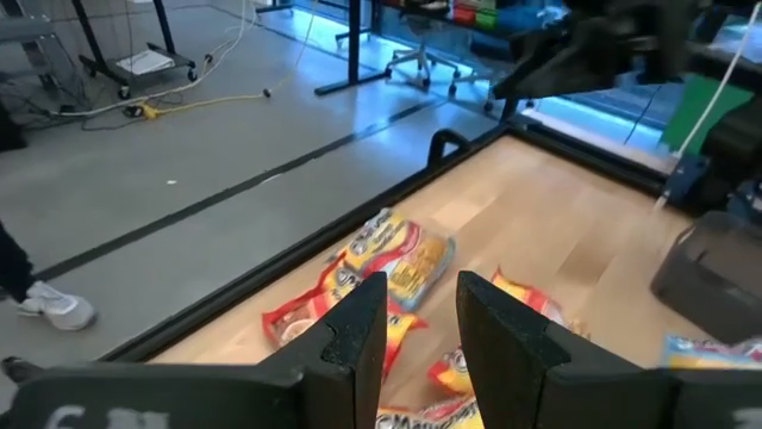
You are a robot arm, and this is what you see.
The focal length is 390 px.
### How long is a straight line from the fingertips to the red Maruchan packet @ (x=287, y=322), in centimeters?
Approx. 31.3cm.

